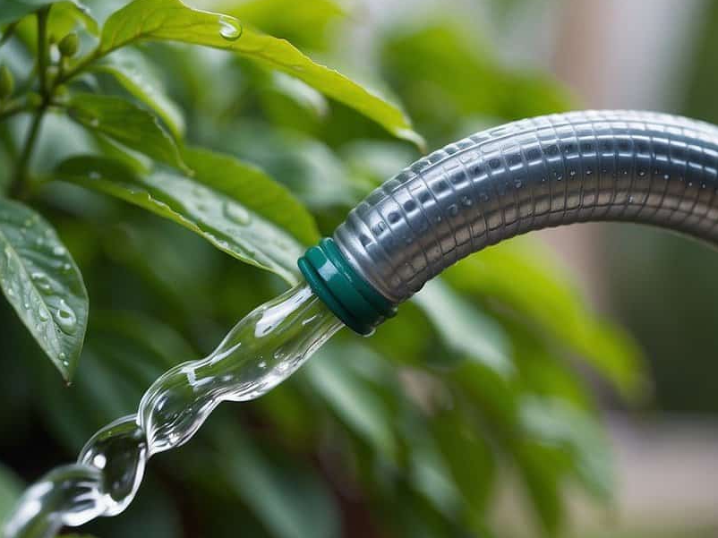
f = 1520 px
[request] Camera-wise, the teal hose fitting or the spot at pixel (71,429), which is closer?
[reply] The teal hose fitting.
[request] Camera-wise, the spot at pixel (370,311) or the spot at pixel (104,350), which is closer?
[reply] The spot at pixel (370,311).
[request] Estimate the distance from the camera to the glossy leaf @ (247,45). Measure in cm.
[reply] About 43.7 cm.
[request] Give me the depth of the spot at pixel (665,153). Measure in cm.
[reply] About 42.5 cm.
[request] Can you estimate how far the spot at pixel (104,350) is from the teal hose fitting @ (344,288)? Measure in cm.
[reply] About 19.5 cm.
